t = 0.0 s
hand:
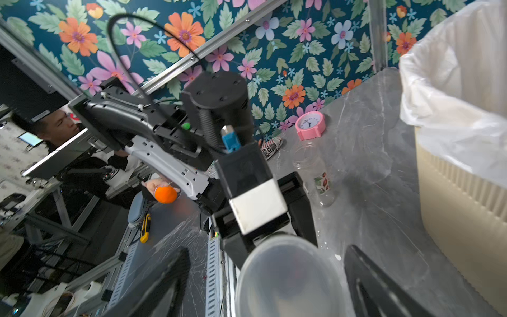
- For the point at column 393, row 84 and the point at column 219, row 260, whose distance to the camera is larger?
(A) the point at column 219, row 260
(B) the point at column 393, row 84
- (B)
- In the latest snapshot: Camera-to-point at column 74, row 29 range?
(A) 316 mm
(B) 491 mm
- (B)
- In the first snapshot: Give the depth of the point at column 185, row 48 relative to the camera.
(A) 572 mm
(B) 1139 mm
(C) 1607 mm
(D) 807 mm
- (A)
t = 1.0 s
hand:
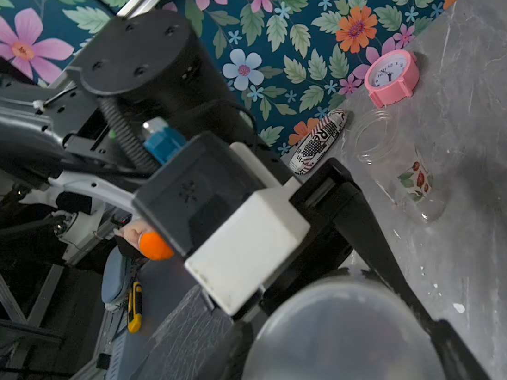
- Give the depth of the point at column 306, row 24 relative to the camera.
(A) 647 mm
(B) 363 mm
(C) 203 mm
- (A)
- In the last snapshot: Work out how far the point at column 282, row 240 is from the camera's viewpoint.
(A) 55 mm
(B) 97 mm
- (B)
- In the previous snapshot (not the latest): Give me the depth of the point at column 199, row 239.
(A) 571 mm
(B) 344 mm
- (A)
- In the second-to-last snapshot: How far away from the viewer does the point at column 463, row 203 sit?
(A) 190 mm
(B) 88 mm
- (A)
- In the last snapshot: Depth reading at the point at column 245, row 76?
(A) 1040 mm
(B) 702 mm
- (B)
